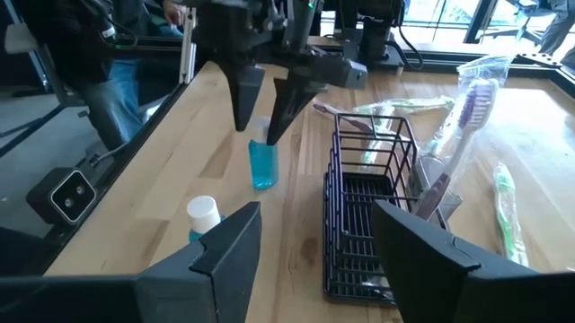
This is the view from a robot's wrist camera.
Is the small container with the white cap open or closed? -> Closed
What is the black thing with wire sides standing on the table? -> It is a black wire basket or caddy.
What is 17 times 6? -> 102
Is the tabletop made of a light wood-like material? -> Yes, it is
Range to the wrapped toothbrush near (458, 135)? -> 17.2 cm.
